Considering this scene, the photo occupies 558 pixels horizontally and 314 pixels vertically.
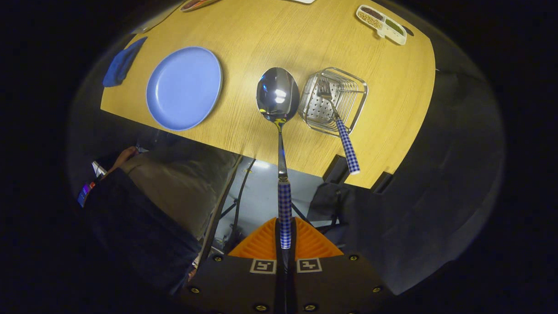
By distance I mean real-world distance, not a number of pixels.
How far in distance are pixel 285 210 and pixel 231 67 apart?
290 millimetres

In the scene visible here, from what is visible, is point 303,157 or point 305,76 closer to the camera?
point 305,76

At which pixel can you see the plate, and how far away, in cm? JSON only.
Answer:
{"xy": [184, 88], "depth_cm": 23.7}

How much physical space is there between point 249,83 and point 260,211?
1.377 m

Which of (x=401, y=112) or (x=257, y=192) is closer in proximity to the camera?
(x=401, y=112)

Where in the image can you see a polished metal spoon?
[278, 97]

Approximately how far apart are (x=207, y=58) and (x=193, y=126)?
0.163 meters

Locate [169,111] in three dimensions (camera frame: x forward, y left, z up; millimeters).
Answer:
(257, 249, 117)

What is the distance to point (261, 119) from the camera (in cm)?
28.5

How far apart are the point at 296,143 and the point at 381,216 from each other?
2.593 ft

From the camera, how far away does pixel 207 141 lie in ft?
0.989

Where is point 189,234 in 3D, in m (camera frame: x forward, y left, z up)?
(0.246, 0.204, -0.193)

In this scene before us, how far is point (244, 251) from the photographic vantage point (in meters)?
0.076

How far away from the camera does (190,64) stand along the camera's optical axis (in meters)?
0.212

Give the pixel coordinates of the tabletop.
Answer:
[274,31]

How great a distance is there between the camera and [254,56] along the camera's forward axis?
0.724 feet

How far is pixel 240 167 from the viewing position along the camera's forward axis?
4.017ft

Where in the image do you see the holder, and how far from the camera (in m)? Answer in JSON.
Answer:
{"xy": [333, 101], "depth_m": 0.259}

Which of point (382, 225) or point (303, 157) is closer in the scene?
point (303, 157)

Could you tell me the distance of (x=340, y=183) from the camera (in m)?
0.350

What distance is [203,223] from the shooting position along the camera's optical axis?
324 millimetres
